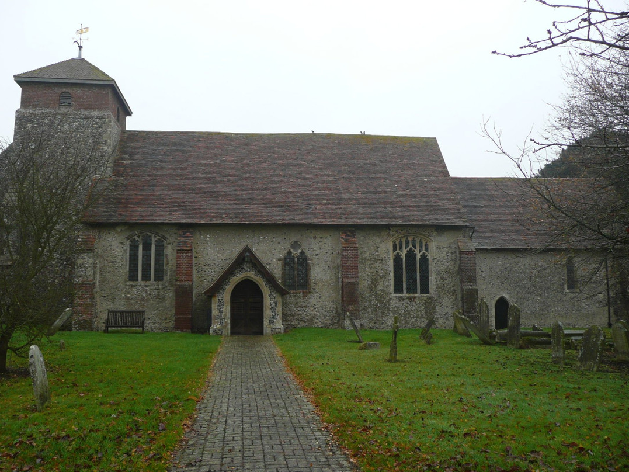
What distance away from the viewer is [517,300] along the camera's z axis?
25.1 metres

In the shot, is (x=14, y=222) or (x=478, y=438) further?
(x=14, y=222)

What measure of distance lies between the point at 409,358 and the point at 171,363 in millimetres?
6897

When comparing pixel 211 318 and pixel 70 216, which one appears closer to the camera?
pixel 70 216

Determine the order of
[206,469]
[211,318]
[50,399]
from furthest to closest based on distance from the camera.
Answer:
[211,318], [50,399], [206,469]

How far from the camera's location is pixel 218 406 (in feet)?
30.2

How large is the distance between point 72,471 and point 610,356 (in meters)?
14.4

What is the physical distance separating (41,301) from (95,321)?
1099 centimetres

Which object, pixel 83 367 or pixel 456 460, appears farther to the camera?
pixel 83 367

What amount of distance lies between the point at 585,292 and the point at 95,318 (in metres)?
24.1

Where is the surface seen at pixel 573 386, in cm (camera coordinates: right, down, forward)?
(562, 326, 1066)

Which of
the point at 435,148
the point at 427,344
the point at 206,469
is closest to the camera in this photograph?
the point at 206,469

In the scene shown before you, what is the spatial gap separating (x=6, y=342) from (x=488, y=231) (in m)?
22.1

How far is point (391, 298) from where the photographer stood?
78.0 feet

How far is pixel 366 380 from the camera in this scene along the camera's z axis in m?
11.4

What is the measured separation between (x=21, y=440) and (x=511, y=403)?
8249 millimetres

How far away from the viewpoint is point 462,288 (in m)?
23.4

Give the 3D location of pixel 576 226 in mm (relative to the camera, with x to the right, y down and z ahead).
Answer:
(5089, -188, 9549)

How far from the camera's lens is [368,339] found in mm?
19517

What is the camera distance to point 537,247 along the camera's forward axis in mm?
23630

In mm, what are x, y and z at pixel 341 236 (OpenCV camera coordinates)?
(1284, 41, 23423)

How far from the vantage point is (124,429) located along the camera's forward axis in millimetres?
7620

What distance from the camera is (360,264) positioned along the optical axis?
2377 cm
